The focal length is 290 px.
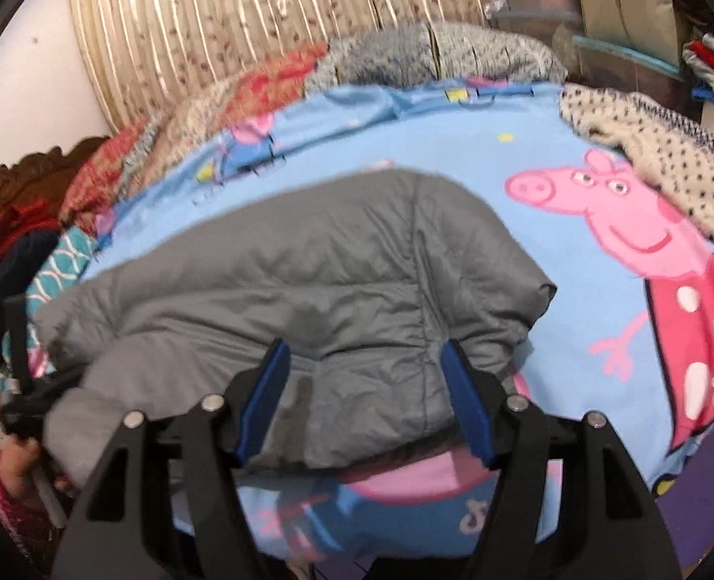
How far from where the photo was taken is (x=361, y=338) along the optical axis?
0.453 feet

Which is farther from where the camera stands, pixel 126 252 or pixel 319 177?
pixel 126 252

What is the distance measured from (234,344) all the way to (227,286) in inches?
1.29

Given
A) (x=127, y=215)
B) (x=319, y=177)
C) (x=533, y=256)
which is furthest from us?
(x=127, y=215)

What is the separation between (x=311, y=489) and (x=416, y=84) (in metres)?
0.679

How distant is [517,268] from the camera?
0.114 metres

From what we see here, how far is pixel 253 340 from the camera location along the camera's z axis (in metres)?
0.142

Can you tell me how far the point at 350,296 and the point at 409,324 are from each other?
0.032m

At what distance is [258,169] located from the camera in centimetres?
54.7

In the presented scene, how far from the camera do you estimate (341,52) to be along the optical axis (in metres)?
0.581

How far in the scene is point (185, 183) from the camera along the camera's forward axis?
0.595 metres

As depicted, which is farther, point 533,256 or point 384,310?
point 533,256

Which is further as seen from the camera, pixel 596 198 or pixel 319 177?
pixel 319 177

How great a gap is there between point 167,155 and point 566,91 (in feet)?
3.258

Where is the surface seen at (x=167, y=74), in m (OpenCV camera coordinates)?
(-0.968, -1.055, 0.917)

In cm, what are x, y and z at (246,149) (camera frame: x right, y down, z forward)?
(-25.4, -31.5, 57.2)

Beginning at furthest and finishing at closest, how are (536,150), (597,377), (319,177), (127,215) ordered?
(127,215)
(319,177)
(536,150)
(597,377)

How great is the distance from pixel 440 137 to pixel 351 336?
1.282 feet

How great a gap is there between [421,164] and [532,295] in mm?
299

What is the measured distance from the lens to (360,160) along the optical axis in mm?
424

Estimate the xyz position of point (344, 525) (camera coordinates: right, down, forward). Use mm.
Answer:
(-8, 132, 123)

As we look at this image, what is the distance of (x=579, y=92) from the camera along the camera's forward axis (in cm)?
32.6

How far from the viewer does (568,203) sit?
0.725 feet
